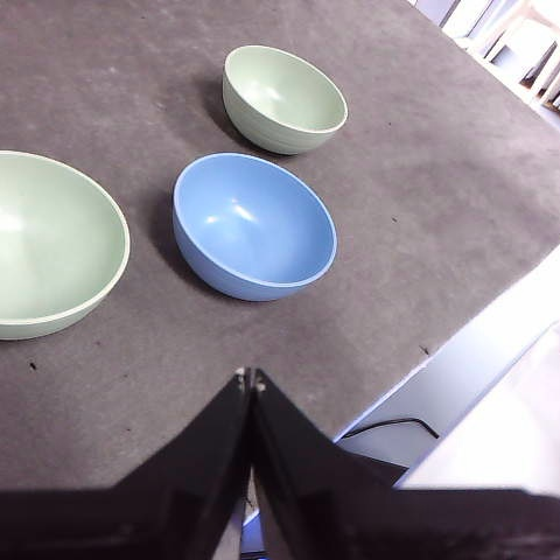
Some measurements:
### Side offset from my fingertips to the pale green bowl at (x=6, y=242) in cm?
17.3 left

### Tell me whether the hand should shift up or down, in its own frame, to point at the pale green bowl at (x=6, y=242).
down

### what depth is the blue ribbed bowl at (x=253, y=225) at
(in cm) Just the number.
47.9

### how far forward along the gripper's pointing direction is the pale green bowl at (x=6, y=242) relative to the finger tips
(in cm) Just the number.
24.9

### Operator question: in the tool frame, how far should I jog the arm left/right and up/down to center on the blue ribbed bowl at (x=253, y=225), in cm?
0.3 right, 4.9 down

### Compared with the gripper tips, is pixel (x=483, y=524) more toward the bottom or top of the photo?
bottom

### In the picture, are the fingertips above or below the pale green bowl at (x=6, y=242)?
below

